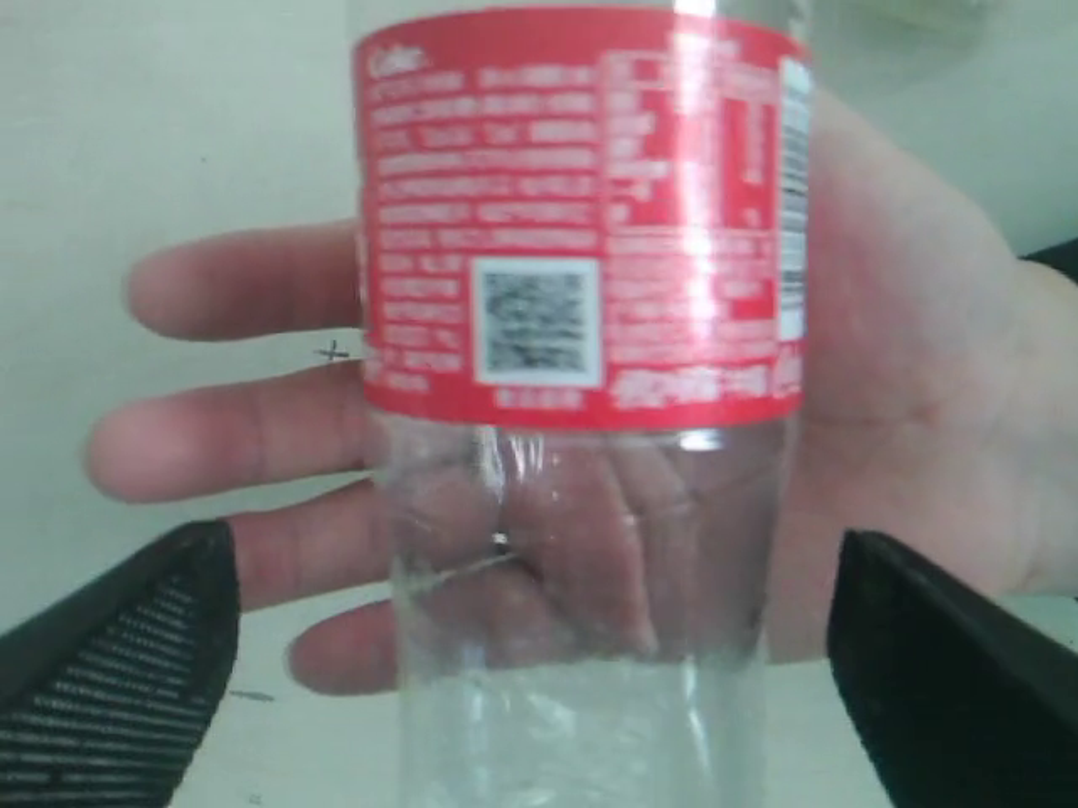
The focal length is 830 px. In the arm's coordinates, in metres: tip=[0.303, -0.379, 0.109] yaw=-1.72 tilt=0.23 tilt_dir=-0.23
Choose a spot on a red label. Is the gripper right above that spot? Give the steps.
Red label: at (573, 219)
Where the gripper would land: (547, 587)
Offset right in the picture ≈ 0.001 m
Offset up in the picture ≈ 0.051 m
Picture right, in the arm's axes = (cos(yaw), sin(yaw)) = (cos(-1.72), sin(-1.72)) = (-0.149, -0.989)
Picture up, in the arm's axes = (-sin(yaw), cos(yaw)) = (0.989, -0.149)
Move = offset right * picture right + offset up * picture up = 0.001 * (-0.149, -0.989) + 0.051 * (0.989, -0.149) = (0.050, -0.009) m
Target = tip + move = (0.303, -0.379) + (0.050, -0.009) = (0.353, -0.388) m
Distance to move = sqrt(0.050^2 + (-0.009)^2) = 0.051 m
Lined up (within 0.02 m)? 0.051 >= 0.02, so no
